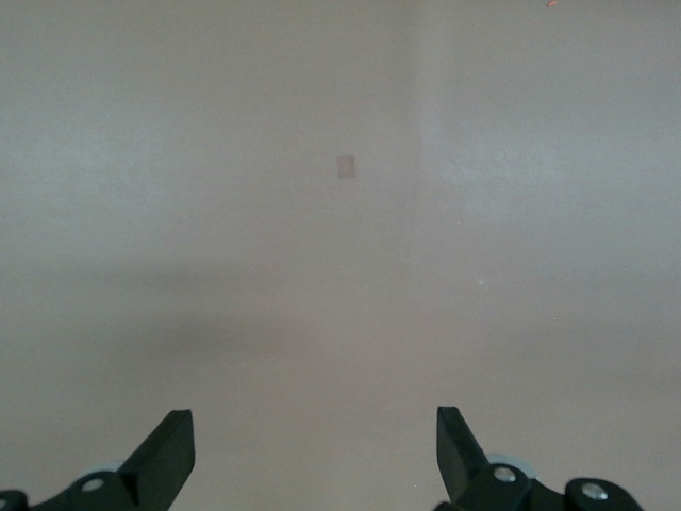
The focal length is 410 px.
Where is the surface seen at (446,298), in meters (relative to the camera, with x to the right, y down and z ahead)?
(0.143, 0.054, 0.576)

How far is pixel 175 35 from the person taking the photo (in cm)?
52.5

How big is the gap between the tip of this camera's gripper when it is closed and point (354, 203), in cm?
41.7

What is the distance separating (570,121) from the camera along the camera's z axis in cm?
54.9

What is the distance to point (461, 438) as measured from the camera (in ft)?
0.406

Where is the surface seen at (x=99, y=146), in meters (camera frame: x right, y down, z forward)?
(-0.323, -0.150, 0.540)

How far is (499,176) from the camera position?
1.825 ft

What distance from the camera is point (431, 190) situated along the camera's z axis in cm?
55.7

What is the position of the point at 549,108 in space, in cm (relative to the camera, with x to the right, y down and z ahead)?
(27.5, -20.3, 54.6)

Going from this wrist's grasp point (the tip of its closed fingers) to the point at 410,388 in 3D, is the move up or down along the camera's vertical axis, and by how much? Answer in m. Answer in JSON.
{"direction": "down", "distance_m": 0.121}

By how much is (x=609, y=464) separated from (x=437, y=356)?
1.030ft

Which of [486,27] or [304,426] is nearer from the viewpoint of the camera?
[486,27]

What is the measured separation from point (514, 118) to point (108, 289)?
0.598 metres

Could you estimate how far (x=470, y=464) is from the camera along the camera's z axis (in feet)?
0.373

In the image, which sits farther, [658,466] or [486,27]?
[658,466]

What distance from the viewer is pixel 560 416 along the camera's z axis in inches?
23.66

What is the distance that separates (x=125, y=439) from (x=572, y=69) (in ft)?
2.640

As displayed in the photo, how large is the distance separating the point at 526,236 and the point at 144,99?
543 mm

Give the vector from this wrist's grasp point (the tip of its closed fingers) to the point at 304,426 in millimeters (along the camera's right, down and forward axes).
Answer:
(-46, 179, 432)

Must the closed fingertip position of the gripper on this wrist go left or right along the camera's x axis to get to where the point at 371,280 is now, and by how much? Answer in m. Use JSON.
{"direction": "right", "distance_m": 0.049}

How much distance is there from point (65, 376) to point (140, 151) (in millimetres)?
334

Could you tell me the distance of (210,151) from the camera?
1.787 feet

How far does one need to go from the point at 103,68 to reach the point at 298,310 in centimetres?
40.5

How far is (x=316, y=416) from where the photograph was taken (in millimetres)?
594
